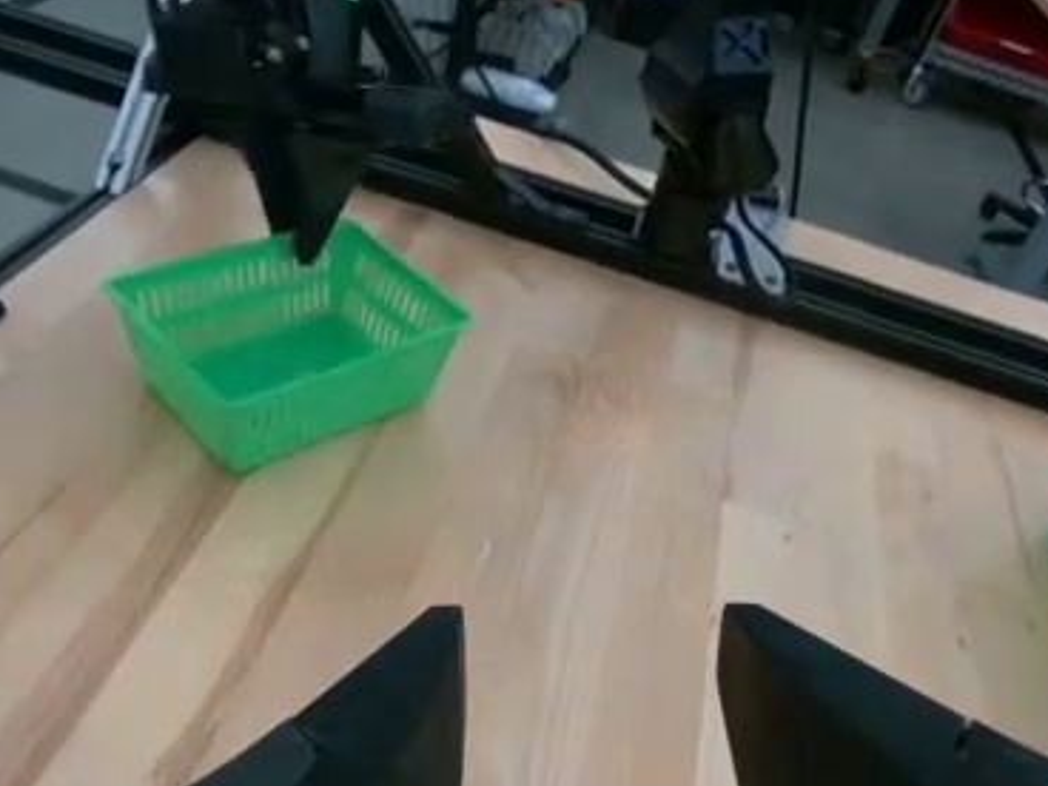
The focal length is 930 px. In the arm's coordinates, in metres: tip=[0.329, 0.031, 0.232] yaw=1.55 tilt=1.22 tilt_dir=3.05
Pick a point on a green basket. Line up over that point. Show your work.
Green basket: pixel (286, 348)
Going straight down, the gripper lands: below the image
Gap right in the image ≈ -0.092 m
Gap up in the image ≈ 0.371 m
Image right, in the arm's axes = (cos(yaw), sin(yaw)) = (cos(1.55), sin(1.55)) = (0.021, 1.000)
Image up, in the arm's axes = (-sin(yaw), cos(yaw)) = (-1.000, 0.021)
Move = gap right × image right + gap up × image up = -0.092 × (0.021, 1.000) + 0.371 × (-1.000, 0.021) = (-0.373, -0.084) m
New position = tip + move = (0.329, 0.031) + (-0.373, -0.084) = (-0.044, -0.053) m
Distance to move = √((-0.373)² + (-0.084)²) = 0.382 m
Lined up to begin with (within 0.02 m)? 0.382 ≥ 0.02, so no
